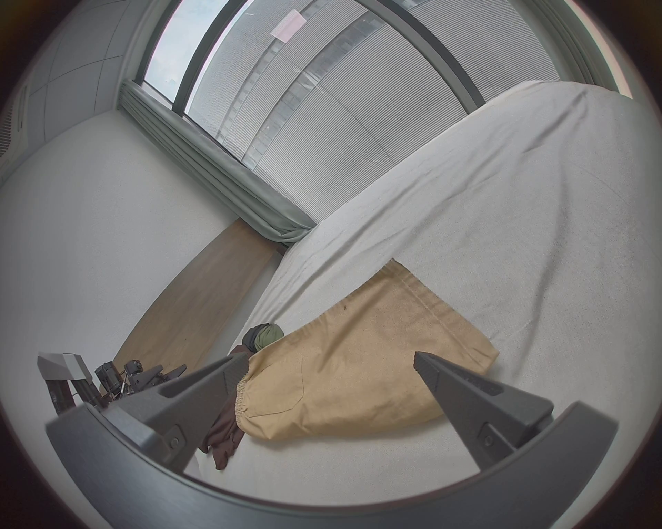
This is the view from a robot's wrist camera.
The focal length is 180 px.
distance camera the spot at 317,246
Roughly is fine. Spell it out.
Eight hundred seventy-five millimetres.
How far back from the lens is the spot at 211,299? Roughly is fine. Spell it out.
Nine hundred fourteen millimetres.
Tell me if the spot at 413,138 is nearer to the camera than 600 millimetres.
No.
